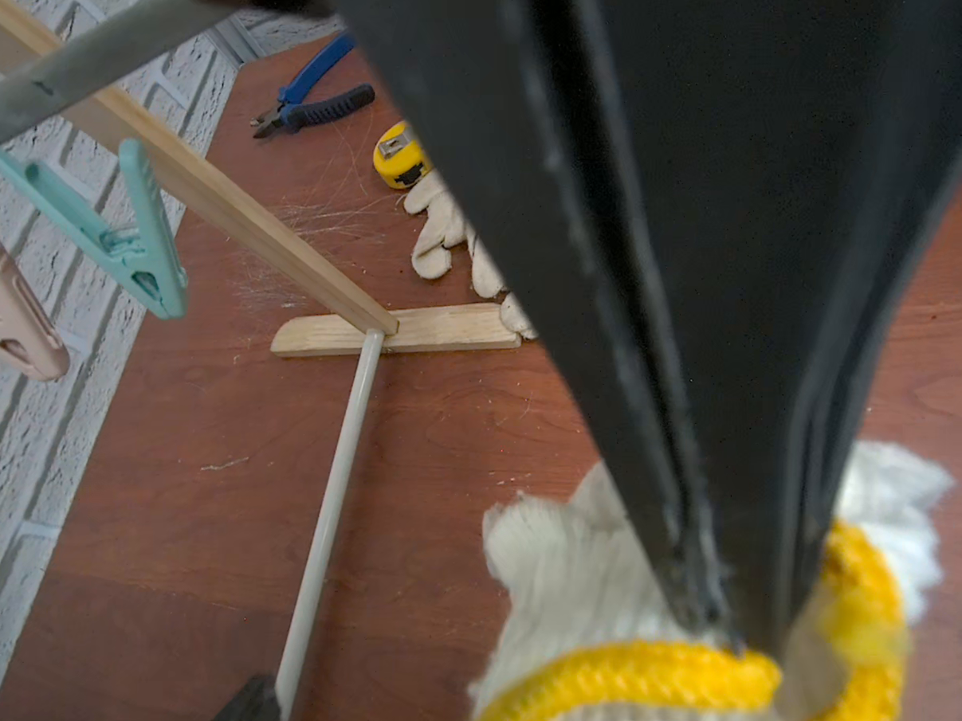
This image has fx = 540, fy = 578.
measured fingertip distance to the white floor rod at <335, 489> (inches): 11.8
